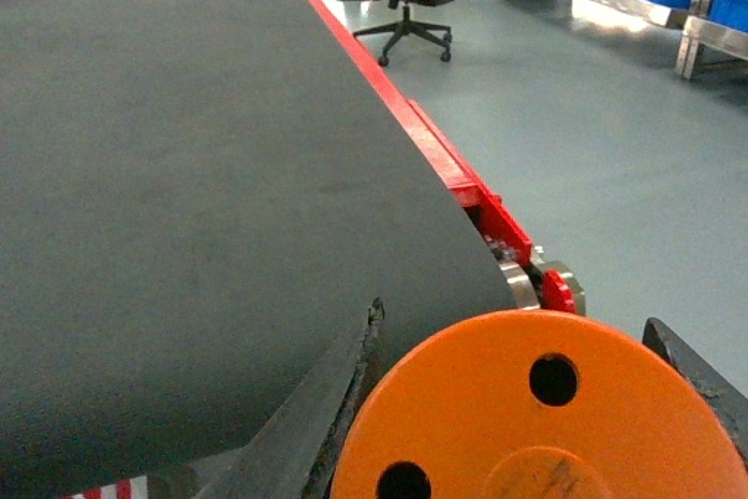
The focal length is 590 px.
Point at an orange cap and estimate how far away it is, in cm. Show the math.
Position in the image: (543, 448)
Edges: (355, 422), (719, 422)
Size in the image = 719 − 355 = 364 px
Real size ≈ 4.0 cm
Distance = focal length × real size ÷ size in the image = 590 × 4.0 ÷ 364 = 6.5 cm
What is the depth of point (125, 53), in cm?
90.8
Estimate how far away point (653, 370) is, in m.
0.067
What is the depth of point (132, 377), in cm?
37.5
